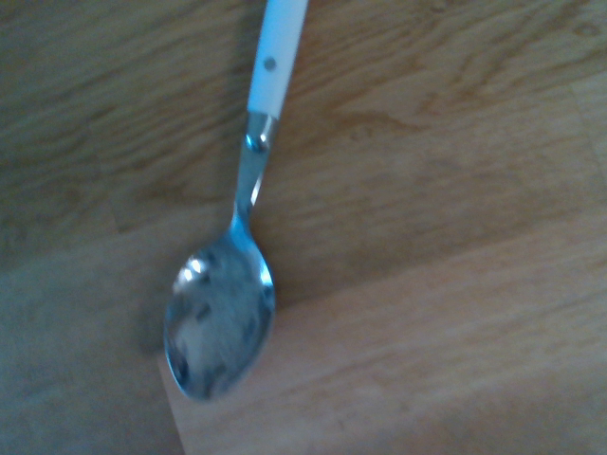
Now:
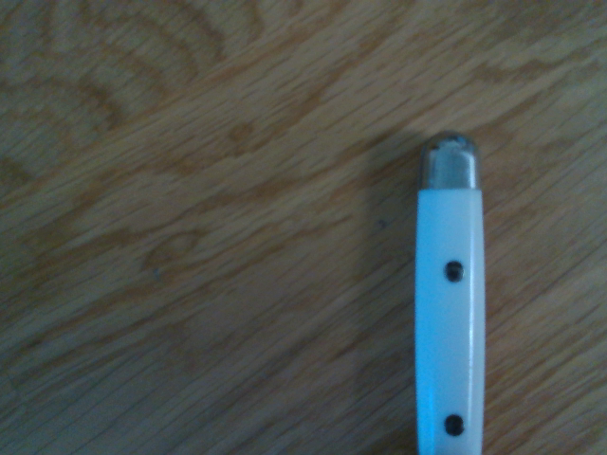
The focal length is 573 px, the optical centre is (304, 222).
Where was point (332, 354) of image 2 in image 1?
[226, 18]
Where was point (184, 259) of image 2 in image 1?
out of view
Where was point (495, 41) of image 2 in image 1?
out of view
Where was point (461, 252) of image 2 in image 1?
out of view
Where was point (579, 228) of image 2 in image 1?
out of view
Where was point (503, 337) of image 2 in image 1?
[327, 28]
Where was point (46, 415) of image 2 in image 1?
[62, 17]
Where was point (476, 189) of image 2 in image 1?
out of view
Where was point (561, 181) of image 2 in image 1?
out of view
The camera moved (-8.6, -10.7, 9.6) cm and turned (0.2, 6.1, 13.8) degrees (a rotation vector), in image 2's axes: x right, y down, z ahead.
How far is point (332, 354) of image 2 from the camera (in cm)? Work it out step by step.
In image 1: (226, 18)
Lens distortion: small
With the camera's turn undone = (226, 18) rotated by (-0.2, -6.1, -13.8) degrees = (116, 48)
Disparity in y = 48 - 354 = -306 px
Pixels from centre = 48 - 222 = -174 px
Depth = (focal length * move down - pixels from centre * move ahead) / disparity = (573 * (-10.7) - (-174) * 9.6) / (-306) = (-6131.1 - (-1670.4)) / (-306) = -4460.7 / (-306) = 14.6 cm
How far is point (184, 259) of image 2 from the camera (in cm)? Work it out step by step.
In image 1: out of view, so can't triangulate
Depth: about 14.7 cm
